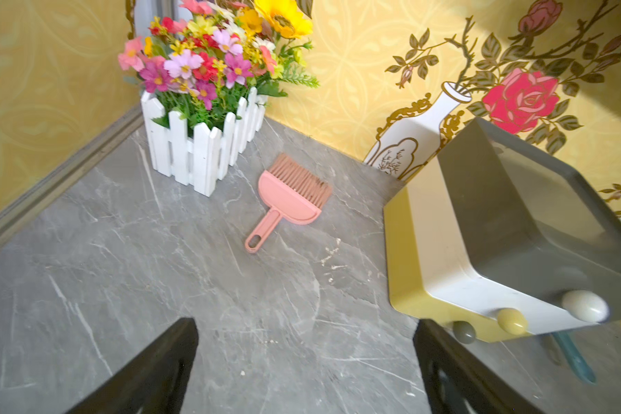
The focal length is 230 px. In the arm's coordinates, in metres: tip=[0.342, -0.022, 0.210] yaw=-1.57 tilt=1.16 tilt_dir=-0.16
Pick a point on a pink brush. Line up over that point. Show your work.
Pink brush: pixel (294, 191)
Spot straight below the gripper: (235, 370)
Offset right in the image ≈ 0.057 m
Offset up in the image ≈ 0.243 m
Image right, in the arm's axes = (cos(yaw), sin(yaw)) = (cos(-1.57), sin(-1.57)) = (0.001, -1.000)
Image up, in the arm's axes = (-sin(yaw), cos(yaw)) = (1.000, 0.001)
Move = offset right * image right + offset up * image up = 0.057 * (0.001, -1.000) + 0.243 * (1.000, 0.001) = (0.243, -0.057) m
Goal = tip + move = (0.342, -0.022) + (0.243, -0.057) = (0.585, -0.079) m
Distance to move = sqrt(0.243^2 + (-0.057)^2) = 0.250 m
Lined up before moving (within 0.02 m)? 0.250 >= 0.02, so no
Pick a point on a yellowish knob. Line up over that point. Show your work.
Yellowish knob: pixel (512, 321)
Spot straight below the gripper: (235, 370)
Offset right in the image ≈ 0.303 m
Offset up in the image ≈ 0.045 m
Image right, in the arm's axes = (cos(yaw), sin(yaw)) = (cos(-1.57), sin(-1.57)) = (0.001, -1.000)
Image up, in the arm's axes = (-sin(yaw), cos(yaw)) = (1.000, 0.001)
Move = offset right * image right + offset up * image up = 0.303 * (0.001, -1.000) + 0.045 * (1.000, 0.001) = (0.045, -0.303) m
Goal = tip + move = (0.342, -0.022) + (0.045, -0.303) = (0.387, -0.325) m
Distance to move = sqrt(0.045^2 + (-0.303)^2) = 0.306 m
Lined up before moving (within 0.02 m)? 0.306 >= 0.02, so no
